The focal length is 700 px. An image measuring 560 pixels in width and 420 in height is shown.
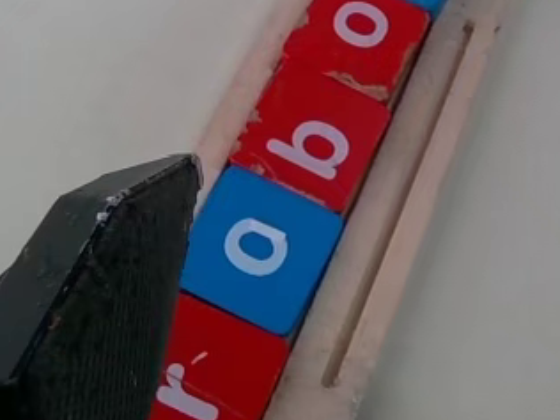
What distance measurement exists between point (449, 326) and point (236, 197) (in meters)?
0.060

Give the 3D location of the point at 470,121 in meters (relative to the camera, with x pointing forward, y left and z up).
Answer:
(0.185, -0.052, 0.024)

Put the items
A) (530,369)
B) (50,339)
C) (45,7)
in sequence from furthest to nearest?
(45,7)
(530,369)
(50,339)

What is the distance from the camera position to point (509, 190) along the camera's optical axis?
180 millimetres

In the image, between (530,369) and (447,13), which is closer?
(530,369)

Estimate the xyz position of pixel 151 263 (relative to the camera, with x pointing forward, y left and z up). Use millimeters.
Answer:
(86, 15, -6)

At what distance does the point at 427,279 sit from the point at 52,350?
12.1cm

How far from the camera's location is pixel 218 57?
0.614 feet

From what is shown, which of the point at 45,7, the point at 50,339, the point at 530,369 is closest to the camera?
the point at 50,339

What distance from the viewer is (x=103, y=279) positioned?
0.074 meters

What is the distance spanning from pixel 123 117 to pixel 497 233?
0.100 metres

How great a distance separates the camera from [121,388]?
0.259ft

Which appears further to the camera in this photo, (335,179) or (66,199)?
(335,179)

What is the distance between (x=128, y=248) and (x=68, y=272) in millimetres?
10

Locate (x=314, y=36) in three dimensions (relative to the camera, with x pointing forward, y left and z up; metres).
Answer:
(0.186, -0.009, 0.047)

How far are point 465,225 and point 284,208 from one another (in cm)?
4.6

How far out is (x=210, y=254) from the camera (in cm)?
16.9

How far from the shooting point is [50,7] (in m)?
0.192

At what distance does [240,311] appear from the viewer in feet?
0.538

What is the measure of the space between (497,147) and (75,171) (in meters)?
0.108

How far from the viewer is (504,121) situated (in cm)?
18.5

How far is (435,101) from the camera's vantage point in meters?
0.185

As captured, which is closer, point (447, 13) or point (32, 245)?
point (32, 245)
